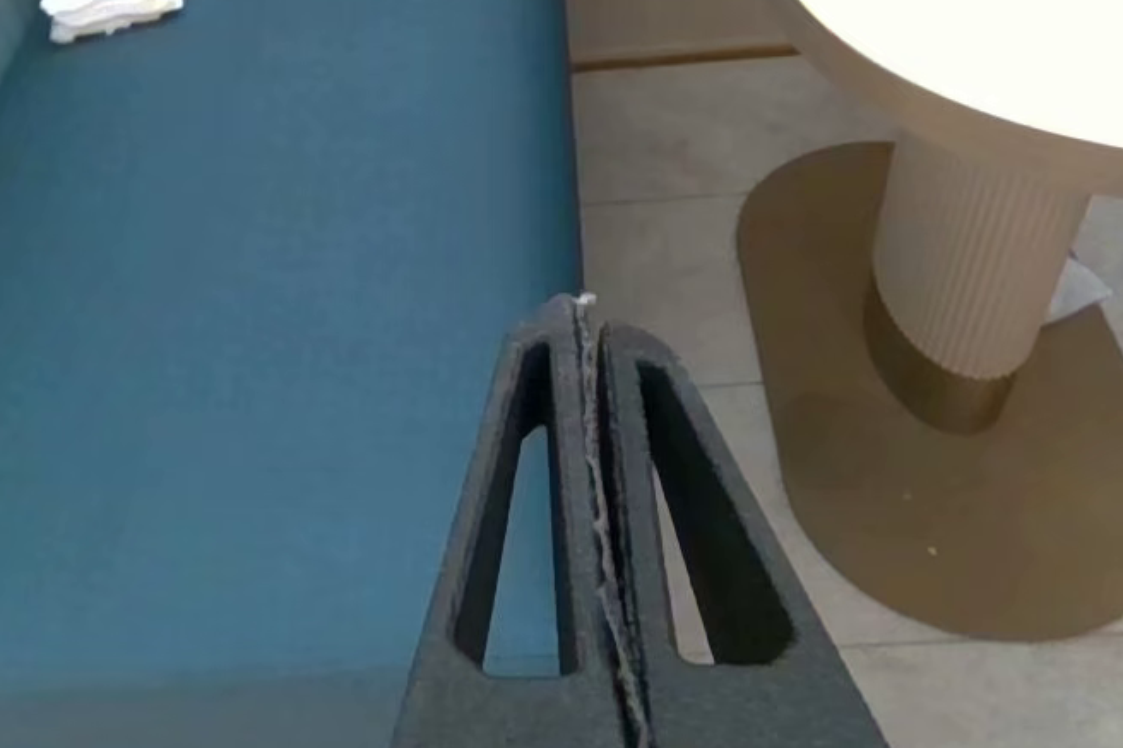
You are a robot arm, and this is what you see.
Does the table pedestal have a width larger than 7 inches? yes
